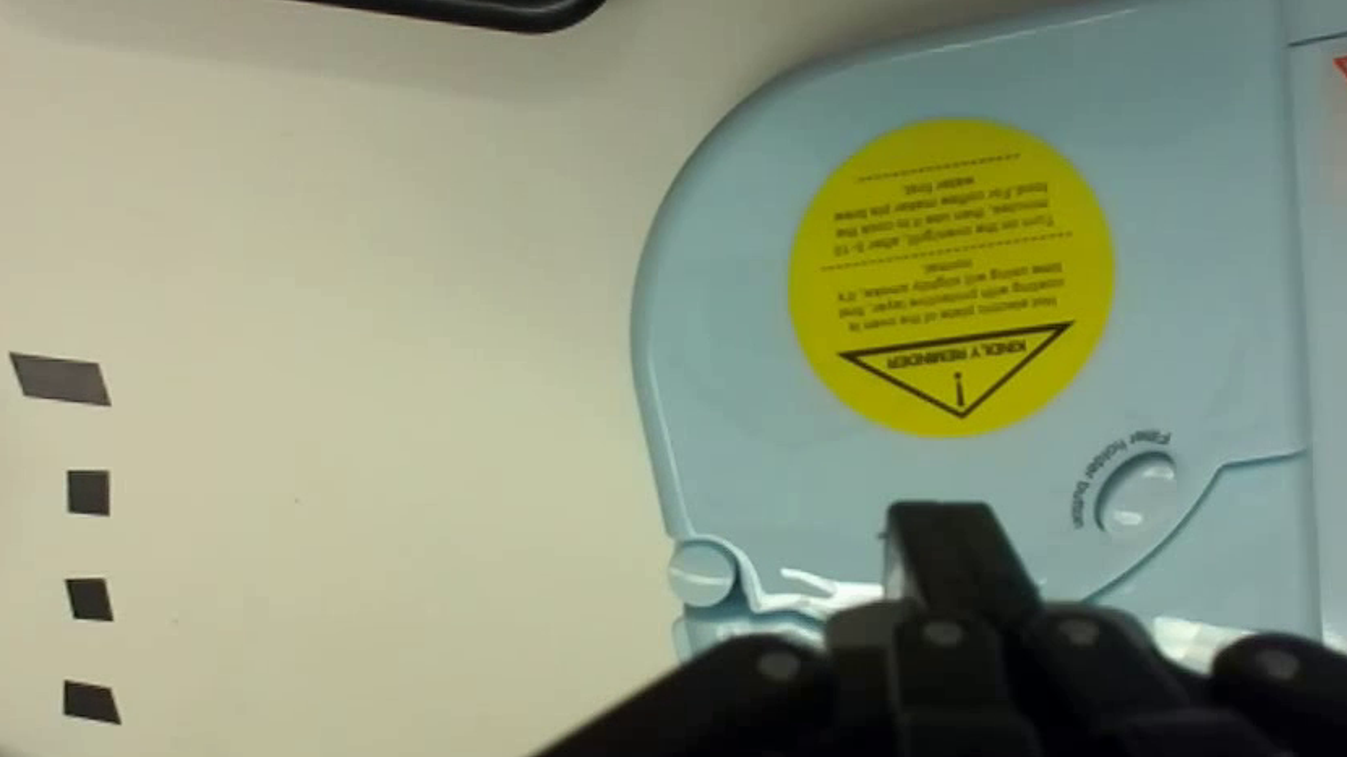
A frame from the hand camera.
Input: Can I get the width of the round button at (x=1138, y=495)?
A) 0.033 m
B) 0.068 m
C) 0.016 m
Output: C)
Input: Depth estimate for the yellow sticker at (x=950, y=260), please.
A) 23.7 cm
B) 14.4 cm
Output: A)
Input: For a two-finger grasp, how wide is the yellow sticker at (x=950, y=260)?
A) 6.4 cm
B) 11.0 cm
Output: A)
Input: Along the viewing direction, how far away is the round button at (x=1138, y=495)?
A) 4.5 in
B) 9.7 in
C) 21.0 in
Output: B)
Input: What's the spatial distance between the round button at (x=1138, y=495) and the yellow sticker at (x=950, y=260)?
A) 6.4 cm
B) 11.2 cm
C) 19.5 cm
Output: A)
